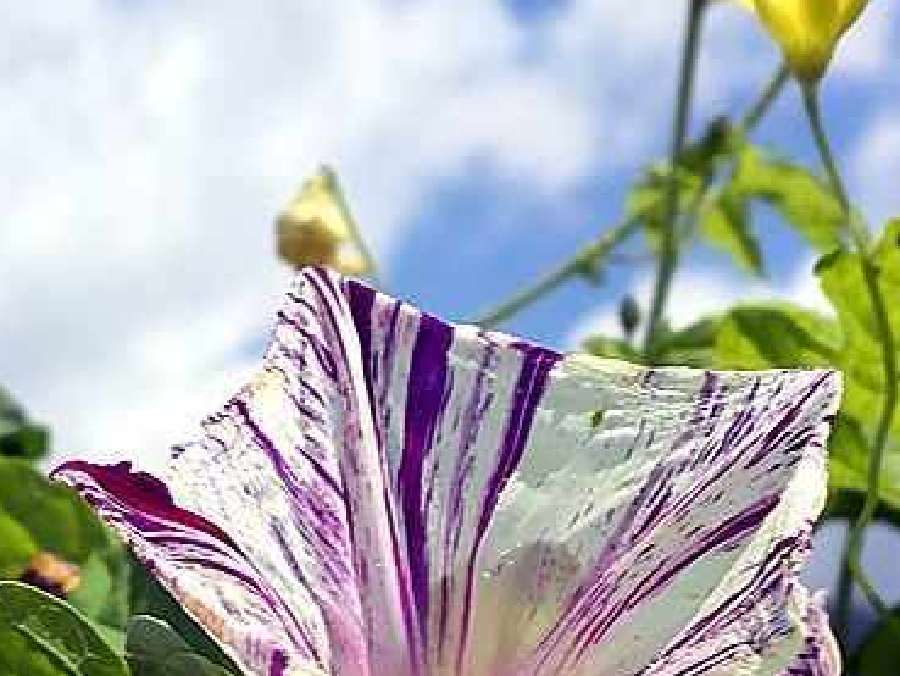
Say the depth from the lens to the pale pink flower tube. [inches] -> 10.1 in.
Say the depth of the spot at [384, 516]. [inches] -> 9.9 in.
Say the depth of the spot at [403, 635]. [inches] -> 10.0 in.
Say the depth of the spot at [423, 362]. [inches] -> 10.1 in.
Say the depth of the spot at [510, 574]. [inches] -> 10.0 in.
